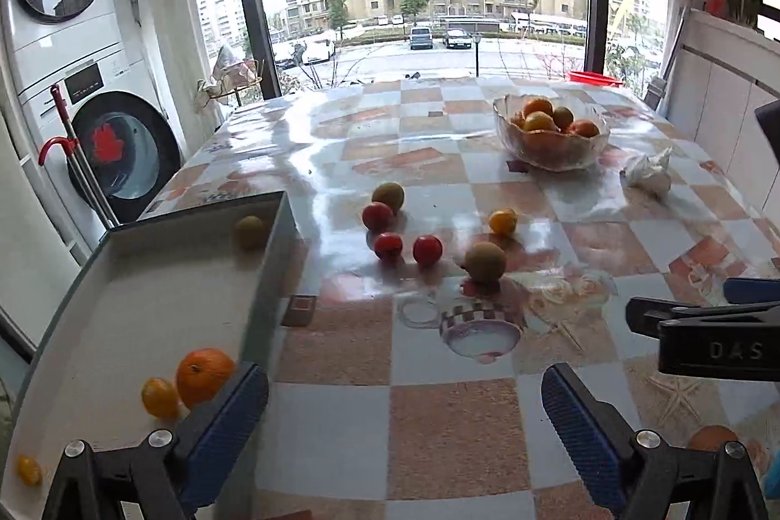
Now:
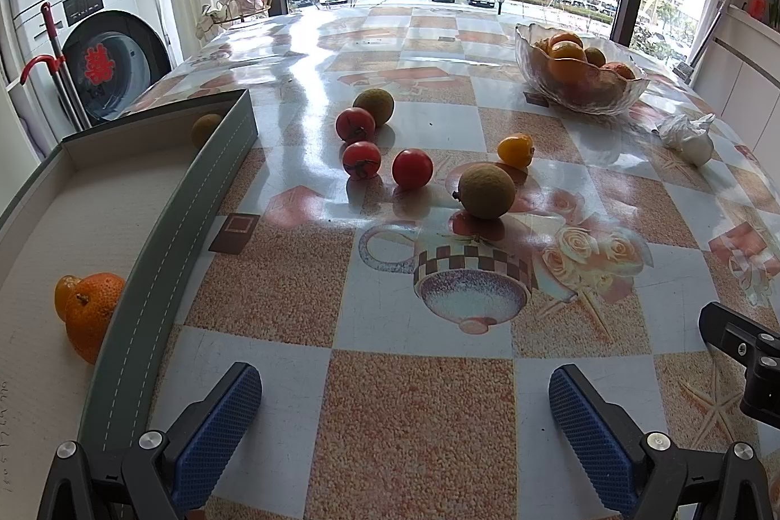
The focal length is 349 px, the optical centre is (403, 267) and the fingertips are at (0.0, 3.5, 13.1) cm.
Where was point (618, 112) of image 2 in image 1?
[587, 164]
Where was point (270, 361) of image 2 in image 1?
[347, 399]
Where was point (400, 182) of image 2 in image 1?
[419, 261]
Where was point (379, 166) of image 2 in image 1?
[402, 249]
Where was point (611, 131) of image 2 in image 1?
[582, 182]
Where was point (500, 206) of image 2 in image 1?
[497, 272]
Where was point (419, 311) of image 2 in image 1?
[446, 353]
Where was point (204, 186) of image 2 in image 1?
[270, 277]
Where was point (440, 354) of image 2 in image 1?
[465, 380]
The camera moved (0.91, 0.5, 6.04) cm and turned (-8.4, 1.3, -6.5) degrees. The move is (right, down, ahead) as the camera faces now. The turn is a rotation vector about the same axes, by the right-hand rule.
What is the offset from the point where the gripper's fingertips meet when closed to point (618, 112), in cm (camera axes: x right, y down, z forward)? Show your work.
Same point in image 1: (587, 164)
Lens distortion: too large to triangulate
Depth ≈ 23.0 cm
Right of the camera ≈ 18.0 cm
Down from the camera ≈ -13.0 cm
From the fingertips = (right, down, depth) - fingertips = (18.0, -13.0, 23.0) - (0.0, 3.5, 13.1) = (18.0, -16.5, 9.9) cm
Between the fingers? no
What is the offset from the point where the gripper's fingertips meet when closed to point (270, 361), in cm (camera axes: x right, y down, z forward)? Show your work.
Same point in image 1: (347, 399)
Lens distortion: too large to triangulate
Depth ≈ 11.7 cm
Right of the camera ≈ -4.9 cm
Down from the camera ≈ 3.4 cm
From the fingertips = (right, down, depth) - fingertips = (-4.9, 3.4, 11.7) - (0.0, 3.5, 13.1) = (-4.9, -0.1, -1.4) cm
Between the fingers? maybe
